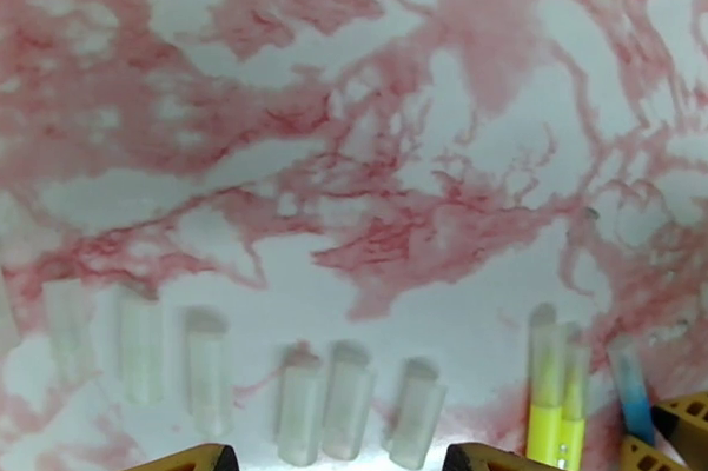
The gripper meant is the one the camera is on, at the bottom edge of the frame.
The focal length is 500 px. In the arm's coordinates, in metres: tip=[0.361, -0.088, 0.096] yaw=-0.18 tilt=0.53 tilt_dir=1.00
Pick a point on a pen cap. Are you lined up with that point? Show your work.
Pen cap: at (300, 392)
Going straight down, the gripper lands at: (292, 357)
Gap right in the picture ≈ 0.003 m
Gap up in the picture ≈ -0.014 m
Picture right, in the arm's axes = (cos(yaw), sin(yaw)) = (cos(-0.18), sin(-0.18)) = (0.984, -0.179)
Picture up, in the arm's axes = (-sin(yaw), cos(yaw)) = (0.179, 0.984)
Move = gap right * picture right + gap up * picture up = 0.003 * (0.984, -0.179) + (-0.014) * (0.179, 0.984) = (0.000, -0.014) m
New position = tip + move = (0.361, -0.088) + (0.000, -0.014) = (0.361, -0.102) m
Length of the move = sqrt(0.000^2 + (-0.014)^2) = 0.014 m
Lined up (within 0.02 m)? 0.014 < 0.02, so yes
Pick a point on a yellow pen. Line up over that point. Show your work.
Yellow pen: at (580, 353)
Going straight down, the gripper lands at: (292, 357)
Gap right in the picture ≈ 0.129 m
Gap up in the picture ≈ -0.009 m
Picture right, in the arm's axes = (cos(yaw), sin(yaw)) = (cos(-0.18), sin(-0.18)) = (0.984, -0.179)
Picture up, in the arm's axes = (-sin(yaw), cos(yaw)) = (0.179, 0.984)
Move = gap right * picture right + gap up * picture up = 0.129 * (0.984, -0.179) + (-0.009) * (0.179, 0.984) = (0.125, -0.032) m
New position = tip + move = (0.361, -0.088) + (0.125, -0.032) = (0.486, -0.120) m
Length of the move = sqrt(0.125^2 + (-0.032)^2) = 0.129 m
Already lined up (within 0.02 m)? 0.129 >= 0.02, so no
